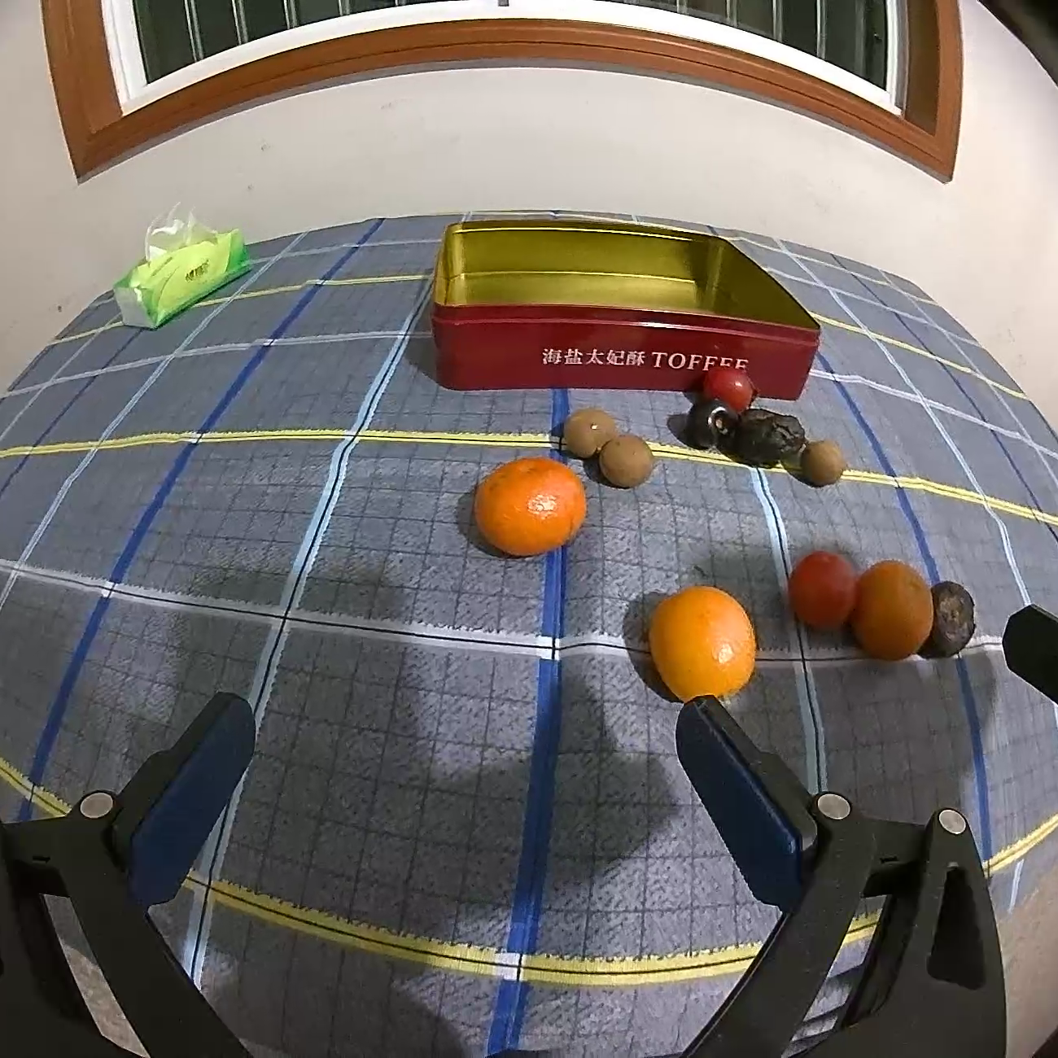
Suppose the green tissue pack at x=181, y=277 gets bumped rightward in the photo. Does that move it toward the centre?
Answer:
yes
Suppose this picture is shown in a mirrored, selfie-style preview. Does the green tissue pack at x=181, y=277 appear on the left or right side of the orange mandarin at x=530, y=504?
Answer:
right
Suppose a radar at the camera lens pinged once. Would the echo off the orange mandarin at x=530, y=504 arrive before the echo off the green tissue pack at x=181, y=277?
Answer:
yes
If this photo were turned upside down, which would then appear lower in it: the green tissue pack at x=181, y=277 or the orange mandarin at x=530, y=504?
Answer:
the green tissue pack
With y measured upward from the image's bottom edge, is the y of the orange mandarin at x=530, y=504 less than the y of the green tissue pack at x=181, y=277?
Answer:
yes
